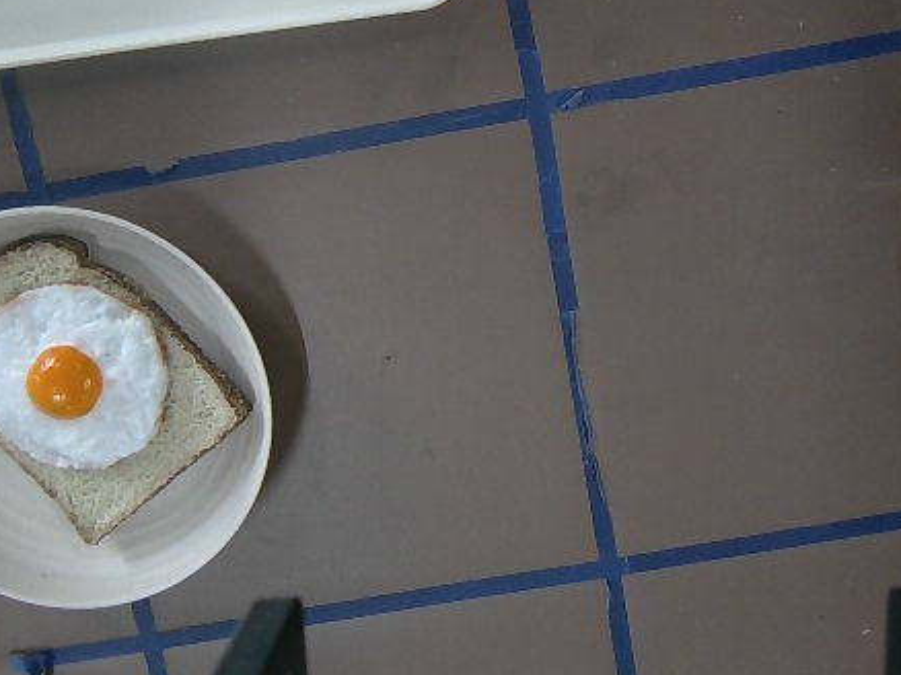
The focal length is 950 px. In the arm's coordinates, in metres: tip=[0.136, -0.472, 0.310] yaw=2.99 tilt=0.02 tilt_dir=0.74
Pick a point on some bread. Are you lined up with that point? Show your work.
Bread: at (206, 408)
Where the gripper would land: (552, 319)
Error right in the image ~ -0.167 m
Error up in the image ~ -0.038 m
Image right, in the arm's axes = (cos(yaw), sin(yaw)) = (cos(2.99), sin(2.99)) = (-0.989, 0.151)
Image up, in the arm's axes = (-sin(yaw), cos(yaw)) = (-0.151, -0.989)
Move = error right * image right + error up * image up = -0.167 * (-0.989, 0.151) + (-0.038) * (-0.151, -0.989) = (0.171, 0.012) m
Target = tip + move = (0.136, -0.472) + (0.171, 0.012) = (0.307, -0.460) m
Length of the move = sqrt(0.171**2 + 0.012**2) = 0.171 m
Lined up (within 0.02 m)? 0.171 >= 0.02, so no
